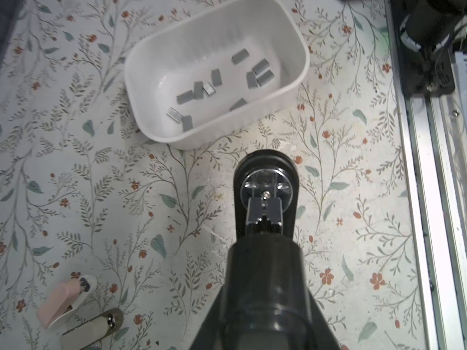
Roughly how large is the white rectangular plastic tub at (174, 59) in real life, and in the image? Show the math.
Physical size ≈ 24.8 cm
Edge pixels: (131, 109), (301, 36)
Size in pixels = √((301 - 131)² + (109 - 36)²) = 185 px
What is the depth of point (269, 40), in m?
0.356
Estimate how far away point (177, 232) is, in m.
0.306
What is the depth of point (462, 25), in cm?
34.0
